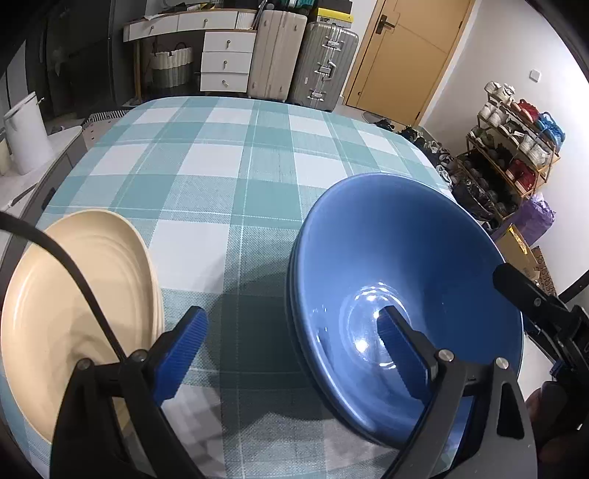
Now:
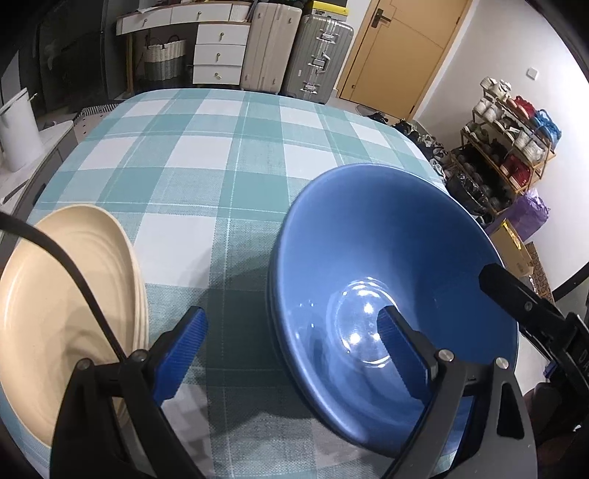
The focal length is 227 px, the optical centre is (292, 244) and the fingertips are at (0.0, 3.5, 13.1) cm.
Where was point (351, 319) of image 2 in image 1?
[362, 323]
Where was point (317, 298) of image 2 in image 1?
[330, 302]
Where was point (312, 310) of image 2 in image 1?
[325, 314]
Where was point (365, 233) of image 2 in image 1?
[376, 242]
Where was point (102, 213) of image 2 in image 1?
[116, 218]
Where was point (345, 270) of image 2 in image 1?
[356, 276]
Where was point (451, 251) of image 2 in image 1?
[458, 257]
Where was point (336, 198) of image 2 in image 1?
[350, 206]
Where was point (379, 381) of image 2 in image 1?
[396, 382]
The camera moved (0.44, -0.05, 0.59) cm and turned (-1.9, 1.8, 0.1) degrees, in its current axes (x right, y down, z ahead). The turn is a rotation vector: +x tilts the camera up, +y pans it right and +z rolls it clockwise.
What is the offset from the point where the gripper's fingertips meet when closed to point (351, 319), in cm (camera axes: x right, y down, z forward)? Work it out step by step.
In image 1: (362, 323)
Lens distortion: small
With the camera's turn undone = (362, 323) rotated by (1.9, -1.8, -0.1) degrees = (354, 314)
Parallax in y = 314 − 319 = -5 px, too small to triangulate
Depth by eye ≈ 15.1 cm
Right of the camera ≈ 4.2 cm
Down from the camera ≈ 5.3 cm
Offset = (right, down, depth) − fingertips = (4.2, 5.3, 15.1) − (0.0, 3.5, 13.1) = (4.2, 1.8, 2.0) cm
Between the fingers? no
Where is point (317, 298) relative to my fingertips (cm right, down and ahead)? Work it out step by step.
In image 1: (330, 302)
Lens distortion: small
With the camera's turn undone = (330, 302) rotated by (1.9, -1.8, -0.1) degrees = (323, 294)
Parallax in x = 323 − 317 = 6 px, too small to triangulate
Depth by eye ≈ 13.6 cm
Right of the camera = (x − centre x) × depth / focal length = (317 − 292) × 13.6 / 227 = 1.5 cm
Down from the camera = (y − centre y) × depth / focal length = (298 − 244) × 13.6 / 227 = 3.2 cm
Offset = (right, down, depth) − fingertips = (1.5, 3.2, 13.6) − (0.0, 3.5, 13.1) = (1.5, -0.3, 0.5) cm
Between the fingers? maybe
